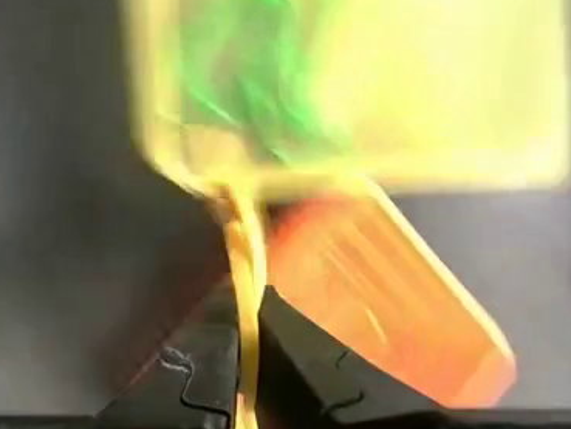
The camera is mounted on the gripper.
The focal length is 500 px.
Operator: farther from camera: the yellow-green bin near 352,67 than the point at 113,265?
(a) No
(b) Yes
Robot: (b) Yes
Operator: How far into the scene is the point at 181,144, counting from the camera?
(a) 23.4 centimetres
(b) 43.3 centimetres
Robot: (a) 23.4 centimetres
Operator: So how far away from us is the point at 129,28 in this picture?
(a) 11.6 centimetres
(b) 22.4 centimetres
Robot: (b) 22.4 centimetres
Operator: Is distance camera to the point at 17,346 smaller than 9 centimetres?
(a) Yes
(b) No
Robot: (b) No
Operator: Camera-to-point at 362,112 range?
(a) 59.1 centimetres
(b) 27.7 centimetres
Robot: (b) 27.7 centimetres
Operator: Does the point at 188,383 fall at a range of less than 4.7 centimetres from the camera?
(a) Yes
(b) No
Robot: (b) No
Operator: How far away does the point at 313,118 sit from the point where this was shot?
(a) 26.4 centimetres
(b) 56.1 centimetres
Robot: (a) 26.4 centimetres
